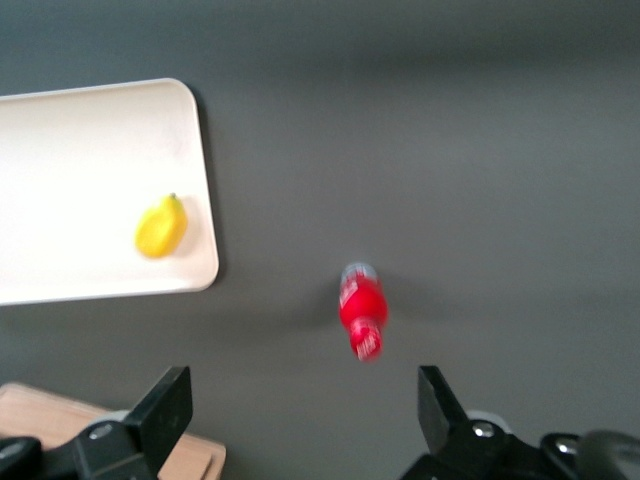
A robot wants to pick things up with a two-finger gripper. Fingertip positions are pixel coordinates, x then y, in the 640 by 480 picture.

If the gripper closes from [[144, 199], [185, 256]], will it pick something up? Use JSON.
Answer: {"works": true}

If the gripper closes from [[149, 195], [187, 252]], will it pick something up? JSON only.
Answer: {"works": true}

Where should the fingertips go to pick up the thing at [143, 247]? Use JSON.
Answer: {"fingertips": [[133, 220], [198, 237]]}

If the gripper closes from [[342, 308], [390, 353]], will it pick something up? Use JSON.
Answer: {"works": true}

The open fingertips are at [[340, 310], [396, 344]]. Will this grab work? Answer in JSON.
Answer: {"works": true}

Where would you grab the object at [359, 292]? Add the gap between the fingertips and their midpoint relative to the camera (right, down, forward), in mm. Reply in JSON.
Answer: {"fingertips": [[340, 354], [394, 318]], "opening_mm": 64, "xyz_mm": [42, 94, 377]}

